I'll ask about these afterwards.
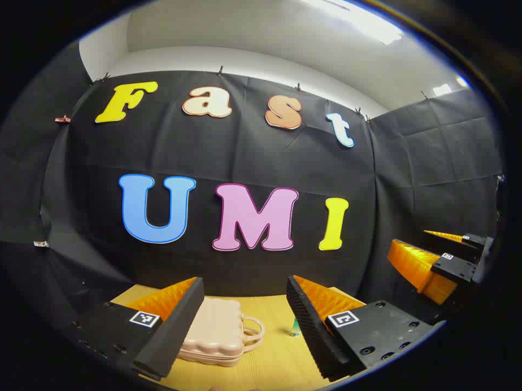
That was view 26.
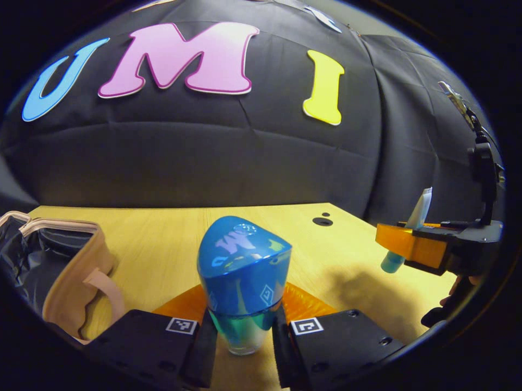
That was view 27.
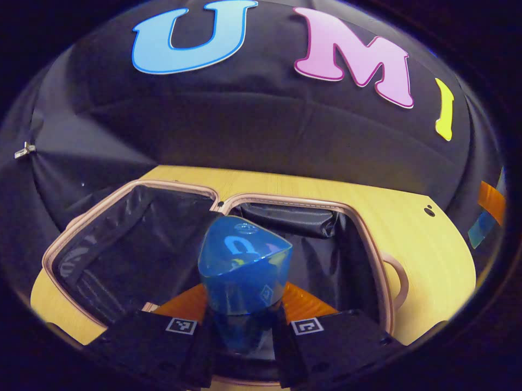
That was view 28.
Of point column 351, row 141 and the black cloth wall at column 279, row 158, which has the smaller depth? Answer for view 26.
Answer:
the black cloth wall at column 279, row 158
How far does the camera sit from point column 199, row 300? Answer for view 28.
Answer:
9.1 centimetres
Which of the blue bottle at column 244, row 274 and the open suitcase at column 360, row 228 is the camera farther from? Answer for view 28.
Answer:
the open suitcase
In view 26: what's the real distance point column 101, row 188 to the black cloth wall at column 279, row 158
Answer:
82.7 centimetres
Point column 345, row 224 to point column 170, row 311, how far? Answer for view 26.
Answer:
89.9 centimetres
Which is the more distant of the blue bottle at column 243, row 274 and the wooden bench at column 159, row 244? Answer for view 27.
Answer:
the wooden bench
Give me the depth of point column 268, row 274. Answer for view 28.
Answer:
7.6 centimetres
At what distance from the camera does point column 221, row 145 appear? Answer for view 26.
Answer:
70.1 centimetres
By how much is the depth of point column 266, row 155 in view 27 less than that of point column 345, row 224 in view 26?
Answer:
40.3 centimetres
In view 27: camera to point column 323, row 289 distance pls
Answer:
20.4 centimetres
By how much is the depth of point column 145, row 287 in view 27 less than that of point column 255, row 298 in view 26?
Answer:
51.9 centimetres
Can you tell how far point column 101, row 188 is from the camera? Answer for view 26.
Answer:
52.8 centimetres
